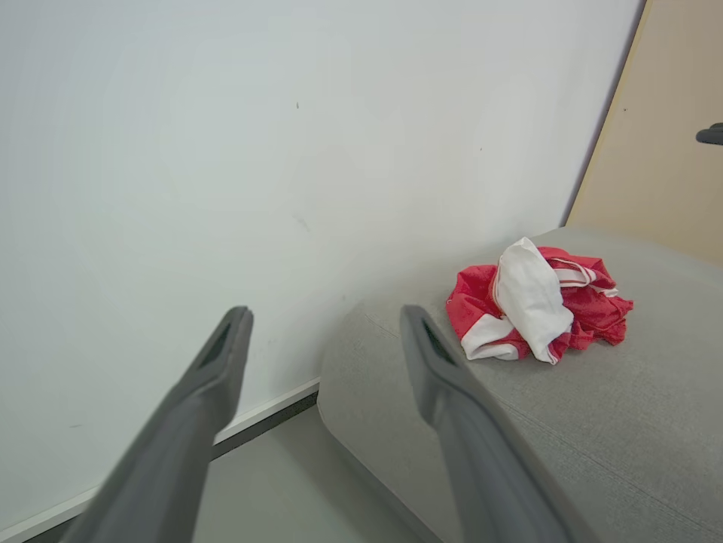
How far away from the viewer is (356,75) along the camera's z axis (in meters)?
0.566

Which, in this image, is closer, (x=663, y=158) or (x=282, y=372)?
(x=282, y=372)

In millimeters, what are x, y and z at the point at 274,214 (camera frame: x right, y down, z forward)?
(-131, -86, 547)

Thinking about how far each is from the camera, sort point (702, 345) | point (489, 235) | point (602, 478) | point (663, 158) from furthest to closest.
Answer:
point (663, 158) > point (489, 235) > point (702, 345) > point (602, 478)

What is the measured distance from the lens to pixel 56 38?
29.5 cm

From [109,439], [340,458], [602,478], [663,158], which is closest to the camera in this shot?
[602,478]

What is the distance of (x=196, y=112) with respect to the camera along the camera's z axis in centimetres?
41.1

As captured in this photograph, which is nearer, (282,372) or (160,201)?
(160,201)

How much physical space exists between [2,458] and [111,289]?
0.245m

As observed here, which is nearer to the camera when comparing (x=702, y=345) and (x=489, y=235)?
(x=702, y=345)

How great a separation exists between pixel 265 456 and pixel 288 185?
500 millimetres

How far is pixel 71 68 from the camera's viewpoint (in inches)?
12.22

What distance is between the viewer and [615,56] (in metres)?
1.348

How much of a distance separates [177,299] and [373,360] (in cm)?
29.0

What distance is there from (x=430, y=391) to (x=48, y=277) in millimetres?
441

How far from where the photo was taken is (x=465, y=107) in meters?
0.805

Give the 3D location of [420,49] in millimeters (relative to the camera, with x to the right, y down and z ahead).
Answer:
(99, -376, 646)

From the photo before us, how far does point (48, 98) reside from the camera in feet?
0.999

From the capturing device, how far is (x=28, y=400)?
0.373 metres

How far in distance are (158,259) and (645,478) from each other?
57.5cm

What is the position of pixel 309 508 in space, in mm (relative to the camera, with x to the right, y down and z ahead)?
(-86, 399, 589)

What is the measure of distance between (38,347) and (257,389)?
14.55 inches

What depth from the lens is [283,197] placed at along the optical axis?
1.799ft
